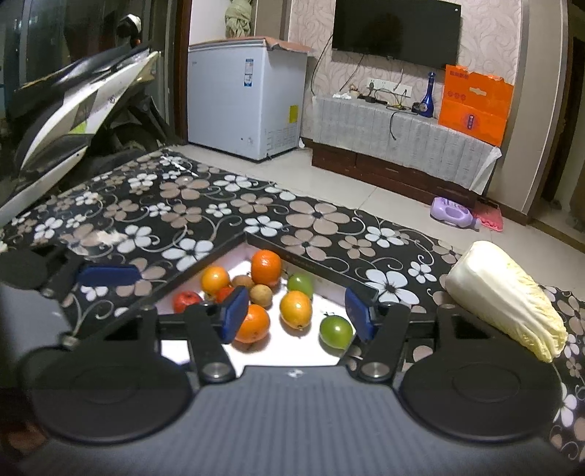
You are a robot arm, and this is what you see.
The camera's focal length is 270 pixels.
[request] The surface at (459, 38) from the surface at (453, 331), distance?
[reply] 211.6 cm
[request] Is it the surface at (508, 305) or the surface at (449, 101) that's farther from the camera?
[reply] The surface at (449, 101)
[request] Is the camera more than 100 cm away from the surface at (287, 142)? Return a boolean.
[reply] True
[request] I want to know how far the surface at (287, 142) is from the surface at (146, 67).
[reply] 133.6 cm
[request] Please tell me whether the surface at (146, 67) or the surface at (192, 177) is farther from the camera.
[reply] The surface at (146, 67)
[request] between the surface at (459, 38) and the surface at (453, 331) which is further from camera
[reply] The surface at (459, 38)
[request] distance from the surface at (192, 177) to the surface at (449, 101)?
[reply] 145.8 cm
